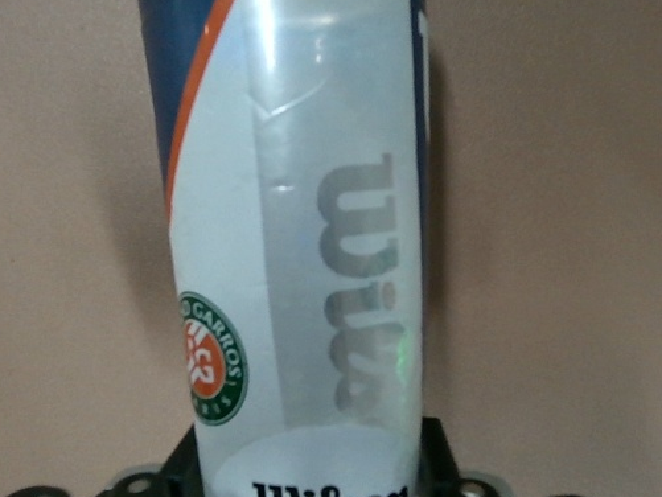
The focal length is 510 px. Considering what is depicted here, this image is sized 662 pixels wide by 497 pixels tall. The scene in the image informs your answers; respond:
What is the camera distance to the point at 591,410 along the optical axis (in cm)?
18.1

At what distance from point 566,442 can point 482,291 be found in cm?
6.6

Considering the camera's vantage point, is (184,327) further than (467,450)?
No

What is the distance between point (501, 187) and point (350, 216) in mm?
90

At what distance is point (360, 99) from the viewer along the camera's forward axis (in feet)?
0.34

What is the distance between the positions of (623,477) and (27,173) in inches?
9.49

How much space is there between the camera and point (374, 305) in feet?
0.35

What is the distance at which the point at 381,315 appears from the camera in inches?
4.23

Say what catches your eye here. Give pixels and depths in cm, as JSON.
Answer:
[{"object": "tennis ball can", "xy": [301, 274], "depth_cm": 10.4}]

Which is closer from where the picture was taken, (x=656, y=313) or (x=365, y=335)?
(x=365, y=335)

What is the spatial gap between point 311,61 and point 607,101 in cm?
12.0

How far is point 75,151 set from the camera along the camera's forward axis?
17.9 centimetres

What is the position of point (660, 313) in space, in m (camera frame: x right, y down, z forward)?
(0.118, 0.023, 0.177)

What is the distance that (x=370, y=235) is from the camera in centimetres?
10.6

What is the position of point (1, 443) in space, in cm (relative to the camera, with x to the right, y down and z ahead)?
(-12.2, 7.2, 19.0)

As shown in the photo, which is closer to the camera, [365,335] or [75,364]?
[365,335]

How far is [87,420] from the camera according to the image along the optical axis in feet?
0.62

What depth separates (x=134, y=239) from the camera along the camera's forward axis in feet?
0.59
